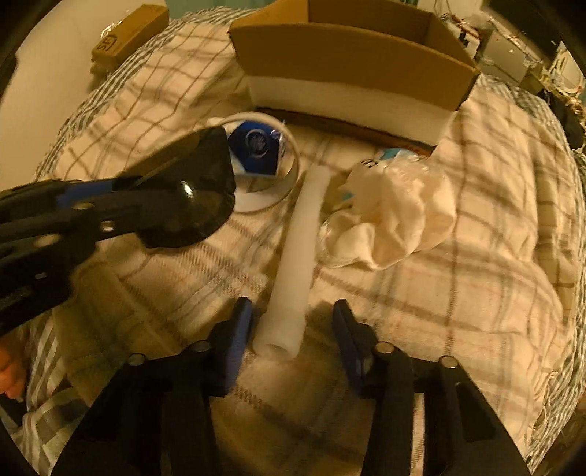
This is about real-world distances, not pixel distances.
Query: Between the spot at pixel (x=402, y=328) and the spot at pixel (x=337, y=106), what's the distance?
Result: approx 6.8 inches
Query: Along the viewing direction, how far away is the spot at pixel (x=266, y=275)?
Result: 5.8 inches from the camera.
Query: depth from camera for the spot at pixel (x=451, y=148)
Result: Somewhere near 7.2 inches.
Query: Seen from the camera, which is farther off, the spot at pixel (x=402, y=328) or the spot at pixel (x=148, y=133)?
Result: Farther: the spot at pixel (x=148, y=133)
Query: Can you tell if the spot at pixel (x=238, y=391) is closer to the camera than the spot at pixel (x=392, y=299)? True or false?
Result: true
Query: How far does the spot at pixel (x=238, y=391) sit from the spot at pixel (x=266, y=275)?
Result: That's roughly 3.0 inches.
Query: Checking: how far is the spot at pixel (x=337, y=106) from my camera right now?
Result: It's about 6.3 inches away.
